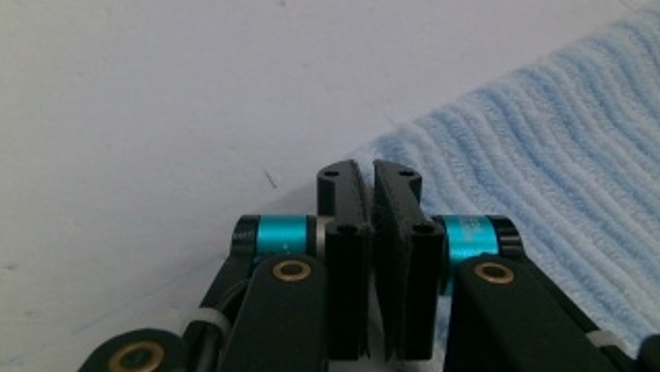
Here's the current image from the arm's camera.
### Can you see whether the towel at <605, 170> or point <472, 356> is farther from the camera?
The towel at <605, 170> is further away.

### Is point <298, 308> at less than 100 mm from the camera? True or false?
true

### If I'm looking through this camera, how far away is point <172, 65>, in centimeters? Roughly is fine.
I'd estimate 13 cm.

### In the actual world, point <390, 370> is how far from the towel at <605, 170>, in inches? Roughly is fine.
It comes to 4 in.

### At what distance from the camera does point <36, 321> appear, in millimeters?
The camera is 89 mm from point <36, 321>.

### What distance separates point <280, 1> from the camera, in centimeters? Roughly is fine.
I'd estimate 16 cm.

